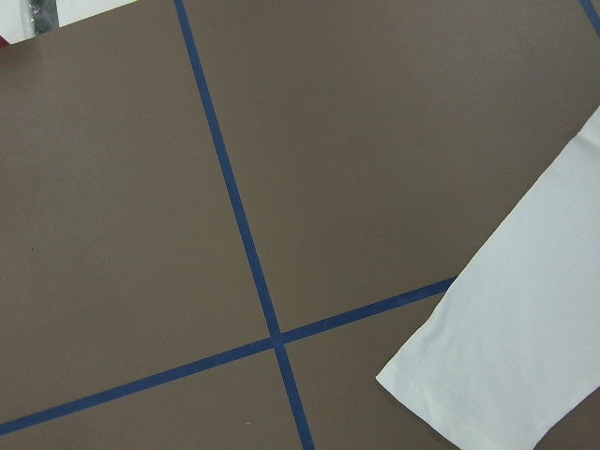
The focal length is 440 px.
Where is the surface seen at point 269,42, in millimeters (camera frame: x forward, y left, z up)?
(462, 33, 196)

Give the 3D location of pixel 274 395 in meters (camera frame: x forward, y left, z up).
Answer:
(0.386, 0.023, -0.148)

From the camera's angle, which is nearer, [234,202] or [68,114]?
[234,202]

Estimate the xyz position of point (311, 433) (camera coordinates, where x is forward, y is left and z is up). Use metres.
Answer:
(0.377, -0.010, -0.178)

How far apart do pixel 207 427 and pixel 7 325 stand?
0.22 meters

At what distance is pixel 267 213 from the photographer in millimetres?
422

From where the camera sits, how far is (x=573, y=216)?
0.40m

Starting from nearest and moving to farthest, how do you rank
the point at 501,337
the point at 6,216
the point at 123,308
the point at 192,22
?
the point at 501,337 → the point at 123,308 → the point at 6,216 → the point at 192,22

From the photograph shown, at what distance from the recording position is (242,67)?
0.46 meters

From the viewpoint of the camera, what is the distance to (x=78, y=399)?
399 millimetres

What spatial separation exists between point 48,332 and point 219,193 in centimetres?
21.0

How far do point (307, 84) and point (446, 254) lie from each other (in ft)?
0.72

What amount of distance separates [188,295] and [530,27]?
433mm

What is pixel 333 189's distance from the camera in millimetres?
422

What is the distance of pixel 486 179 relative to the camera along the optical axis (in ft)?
1.35

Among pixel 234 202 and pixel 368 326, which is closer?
pixel 368 326

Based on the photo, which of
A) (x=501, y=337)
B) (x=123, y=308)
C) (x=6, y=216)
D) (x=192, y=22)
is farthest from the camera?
(x=192, y=22)

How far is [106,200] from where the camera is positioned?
1.440 feet

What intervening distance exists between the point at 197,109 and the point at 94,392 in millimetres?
291

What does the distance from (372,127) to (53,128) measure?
13.15 inches

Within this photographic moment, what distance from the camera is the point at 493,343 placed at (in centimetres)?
37.9

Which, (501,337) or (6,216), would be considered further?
(6,216)

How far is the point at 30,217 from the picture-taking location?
0.44 m
